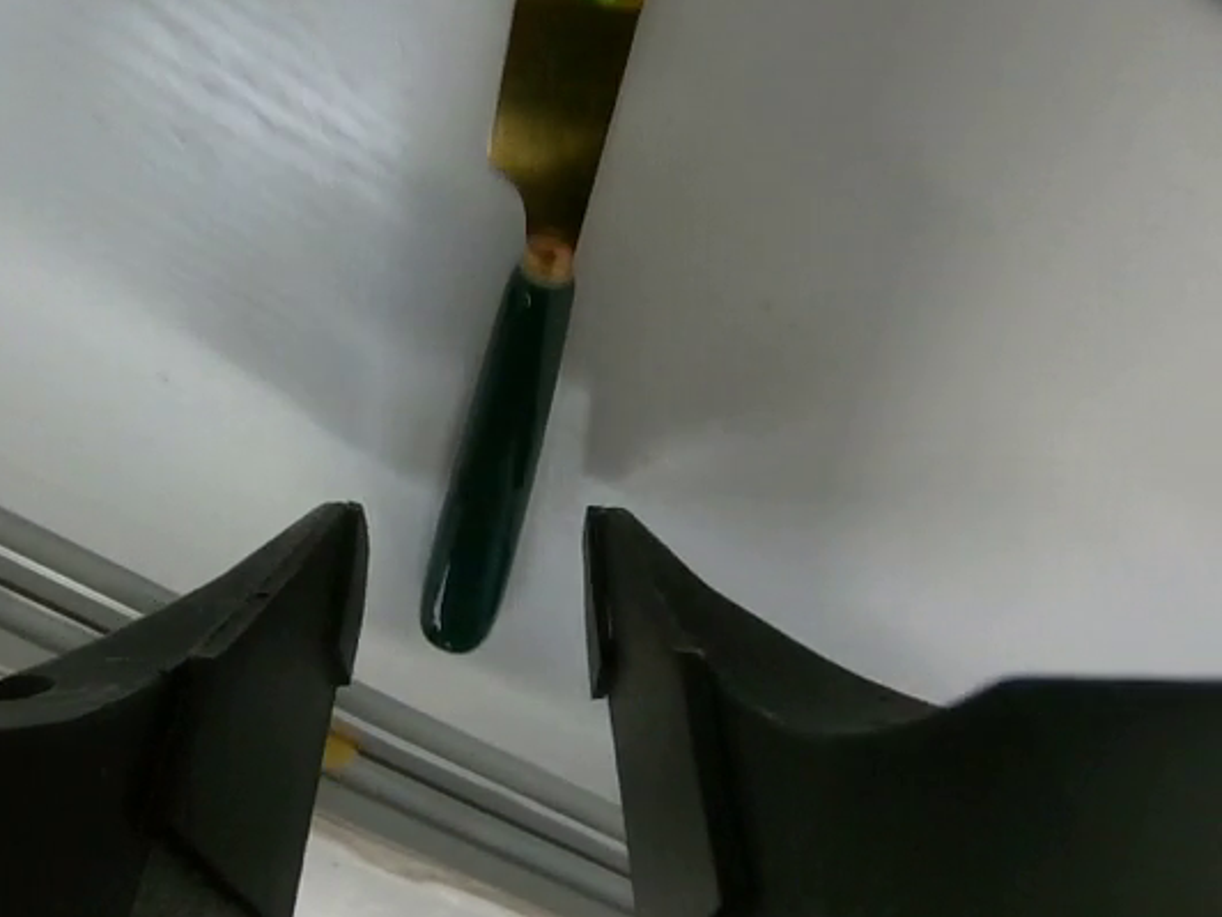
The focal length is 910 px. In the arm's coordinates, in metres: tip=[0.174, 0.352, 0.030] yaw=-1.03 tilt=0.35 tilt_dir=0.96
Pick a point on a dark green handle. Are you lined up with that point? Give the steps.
Dark green handle: at (499, 465)
Going straight down, the gripper lands at: (482, 491)
Gap right in the image ≈ 0.003 m
Gap up in the image ≈ 0.007 m
Image right, in the arm's axes = (cos(yaw), sin(yaw)) = (cos(-1.03), sin(-1.03)) = (0.515, -0.857)
Image up, in the arm's axes = (-sin(yaw), cos(yaw)) = (0.857, 0.515)
Move = gap right × image right + gap up × image up = 0.003 × (0.515, -0.857) + 0.007 × (0.857, 0.515) = (0.008, 0.001) m
New position = tip + move = (0.174, 0.352) + (0.008, 0.001) = (0.182, 0.353) m
Distance to move = √(0.008² + 0.001²) = 0.008 m
Lined up (within 0.02 m)? 0.008 < 0.02, so yes
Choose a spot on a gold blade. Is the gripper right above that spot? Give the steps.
Gold blade: at (579, 5)
Going straight down, the gripper lands at: (482, 491)
Gap right in the image ≈ 0.013 m
Gap up in the image ≈ 0.078 m
Image right, in the arm's axes = (cos(yaw), sin(yaw)) = (cos(-1.03), sin(-1.03)) = (0.515, -0.857)
Image up, in the arm's axes = (-sin(yaw), cos(yaw)) = (0.857, 0.515)
Move = gap right × image right + gap up × image up = 0.013 × (0.515, -0.857) + 0.078 × (0.857, 0.515) = (0.074, 0.029) m
New position = tip + move = (0.174, 0.352) + (0.074, 0.029) = (0.248, 0.381) m
Distance to move = √(0.074² + 0.029²) = 0.079 m
Lined up (within 0.02 m)? 0.079 ≥ 0.02, so no
